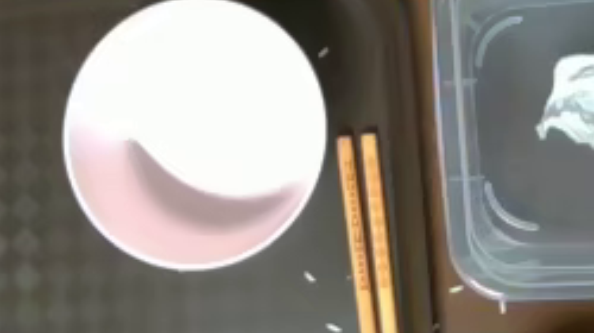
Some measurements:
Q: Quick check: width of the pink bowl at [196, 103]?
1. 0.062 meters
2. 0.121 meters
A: 2
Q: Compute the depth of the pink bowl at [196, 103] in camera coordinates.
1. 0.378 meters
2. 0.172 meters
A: 1
